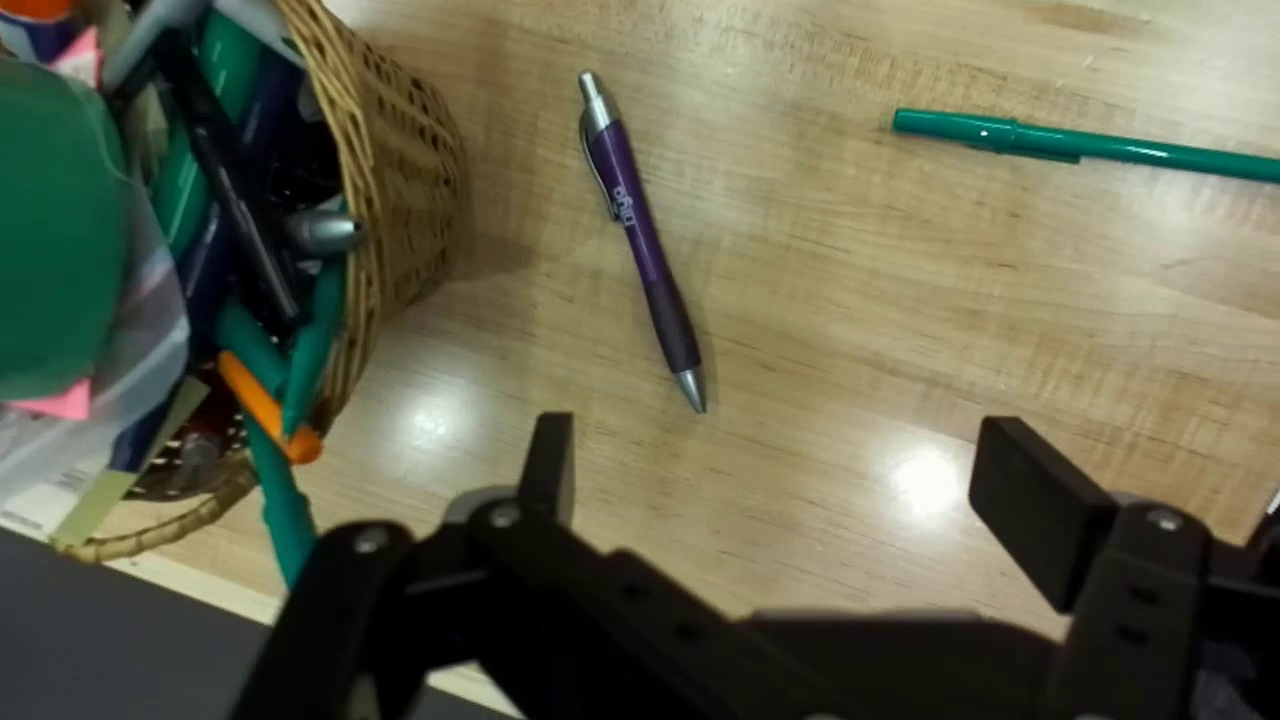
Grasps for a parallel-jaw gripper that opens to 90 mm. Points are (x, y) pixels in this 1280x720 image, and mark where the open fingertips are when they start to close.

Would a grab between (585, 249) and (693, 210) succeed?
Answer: No

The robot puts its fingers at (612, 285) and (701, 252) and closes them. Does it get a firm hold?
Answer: Yes

